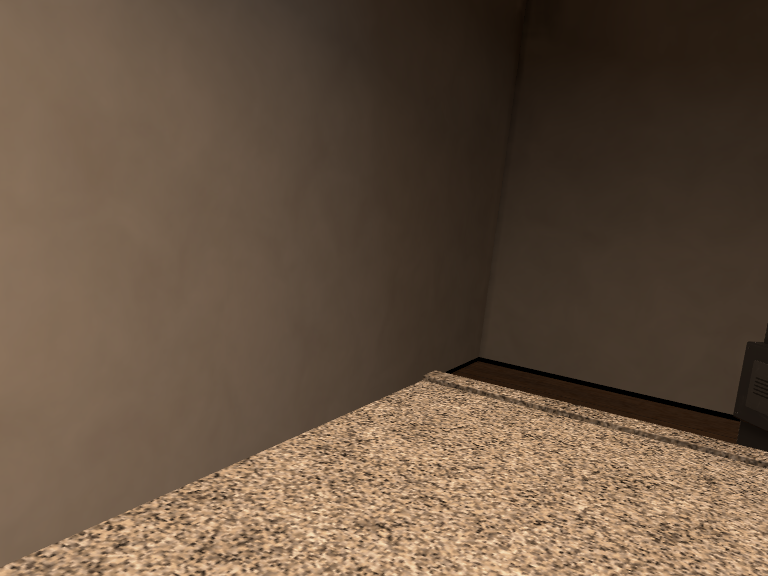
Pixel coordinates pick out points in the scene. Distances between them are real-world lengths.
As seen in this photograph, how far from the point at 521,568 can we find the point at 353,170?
292.8 cm

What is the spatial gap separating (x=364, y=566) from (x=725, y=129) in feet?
15.740

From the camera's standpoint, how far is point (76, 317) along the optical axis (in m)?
2.182

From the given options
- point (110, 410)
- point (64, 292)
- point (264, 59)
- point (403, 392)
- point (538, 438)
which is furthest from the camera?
point (264, 59)

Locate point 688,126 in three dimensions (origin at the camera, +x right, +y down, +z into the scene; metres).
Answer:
(2.117, -1.123, 4.745)

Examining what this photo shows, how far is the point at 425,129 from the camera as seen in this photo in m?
4.100

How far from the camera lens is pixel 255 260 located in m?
2.914

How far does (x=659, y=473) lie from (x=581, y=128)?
4.477 metres

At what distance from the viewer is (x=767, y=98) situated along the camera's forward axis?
4.504 m

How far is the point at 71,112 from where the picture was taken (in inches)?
80.60

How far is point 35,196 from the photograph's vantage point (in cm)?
199.2

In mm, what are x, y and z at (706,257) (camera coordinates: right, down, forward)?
(2245, -212, 4752)

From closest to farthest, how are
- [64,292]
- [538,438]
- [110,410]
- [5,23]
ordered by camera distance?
[538,438] < [5,23] < [64,292] < [110,410]

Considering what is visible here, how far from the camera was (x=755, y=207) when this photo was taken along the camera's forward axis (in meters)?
4.585

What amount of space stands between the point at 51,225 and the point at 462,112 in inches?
120.72

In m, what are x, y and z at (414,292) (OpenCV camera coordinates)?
(0.194, 0.029, 4.345)

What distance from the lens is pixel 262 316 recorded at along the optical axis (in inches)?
118.93

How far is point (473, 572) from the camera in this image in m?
0.682

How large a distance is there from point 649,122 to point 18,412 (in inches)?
172.76

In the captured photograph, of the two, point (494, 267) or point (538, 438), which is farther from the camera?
point (494, 267)

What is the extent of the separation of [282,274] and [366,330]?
0.910 metres

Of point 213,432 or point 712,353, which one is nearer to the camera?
point 213,432

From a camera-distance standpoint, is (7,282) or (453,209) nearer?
(7,282)
